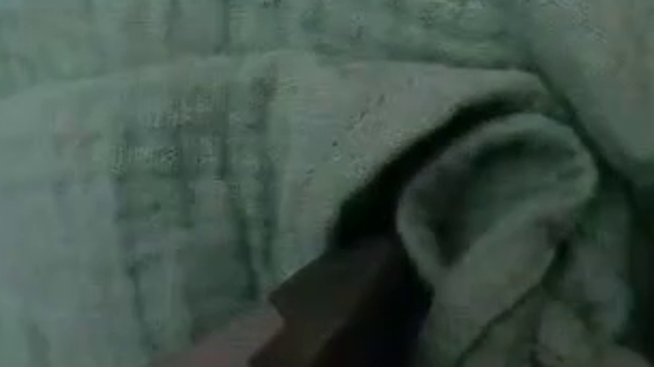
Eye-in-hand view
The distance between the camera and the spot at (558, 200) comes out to 8.6cm.
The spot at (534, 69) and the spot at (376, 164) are 2.6cm apart.
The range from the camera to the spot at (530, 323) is 8.7cm.
